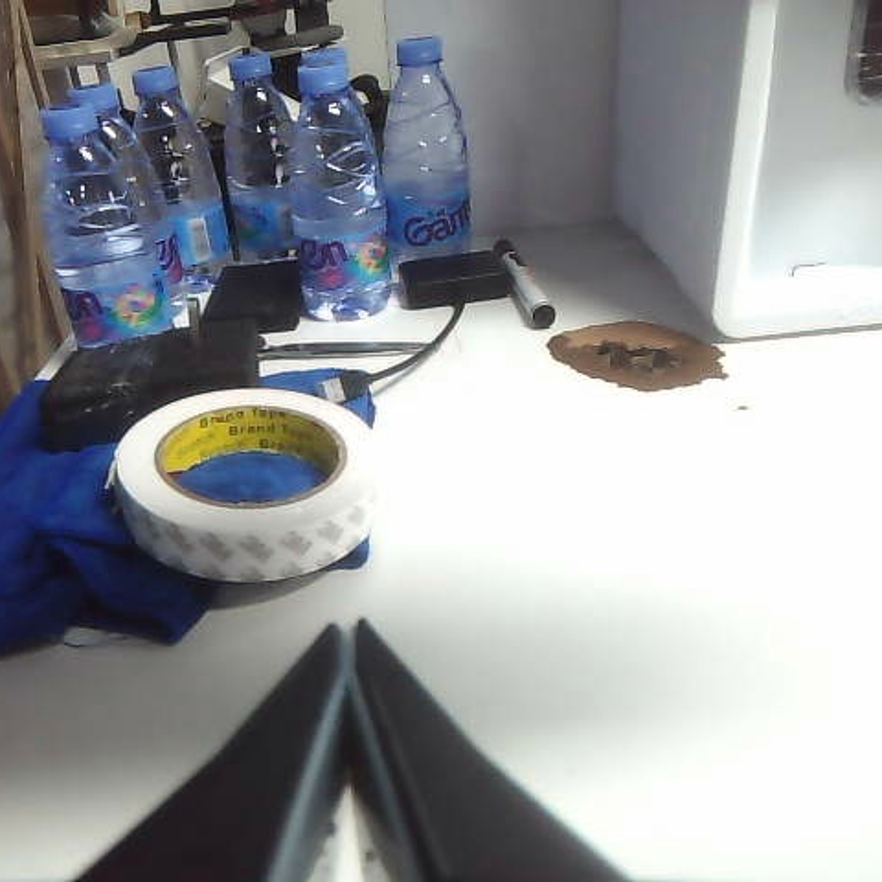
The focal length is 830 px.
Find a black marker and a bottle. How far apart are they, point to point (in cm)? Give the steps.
Black marker: pixel (531, 298), depth ~ 55.3 cm
Bottle: pixel (339, 201), depth ~ 55.3 cm
Difference across the image ~ 14.3 cm
Depth difference = 55.3 - 55.3 = 0.0 cm
Distance = sqrt(difference across the image**2 + depth difference**2) = sqrt(14.3**2 + 0.0**2) = 14.3 cm
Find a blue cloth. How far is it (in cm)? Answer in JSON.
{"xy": [24, 552], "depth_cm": 37.2}
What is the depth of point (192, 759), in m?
0.293
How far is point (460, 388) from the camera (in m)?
0.488
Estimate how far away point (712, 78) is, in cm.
45.7
